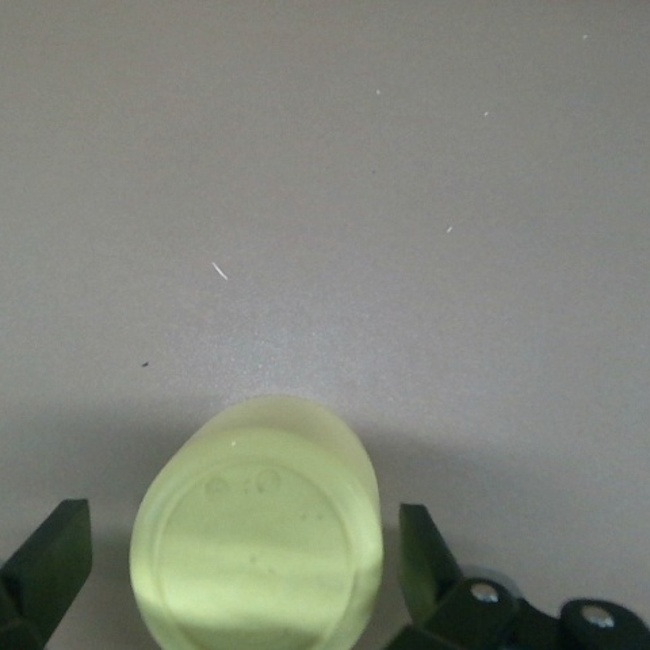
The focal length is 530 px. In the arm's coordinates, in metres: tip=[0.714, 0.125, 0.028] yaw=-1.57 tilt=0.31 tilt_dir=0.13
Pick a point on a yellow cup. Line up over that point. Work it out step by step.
Yellow cup: pixel (257, 547)
Going straight down, the gripper lands at: (249, 517)
Gap right in the picture ≈ 0.007 m
Gap up in the picture ≈ 0.002 m
Picture right, in the arm's axes = (cos(yaw), sin(yaw)) = (cos(-1.57), sin(-1.57)) = (0.001, -1.000)
Picture up, in the arm's axes = (-sin(yaw), cos(yaw)) = (1.000, 0.001)
Move = gap right * picture right + gap up * picture up = 0.007 * (0.001, -1.000) + 0.002 * (1.000, 0.001) = (0.002, -0.007) m
Target = tip + move = (0.714, 0.125) + (0.002, -0.007) = (0.716, 0.118) m
Distance to move = sqrt(0.002^2 + (-0.007)^2) = 0.007 m
Lined up already (within 0.02 m)? 0.007 < 0.02, so yes
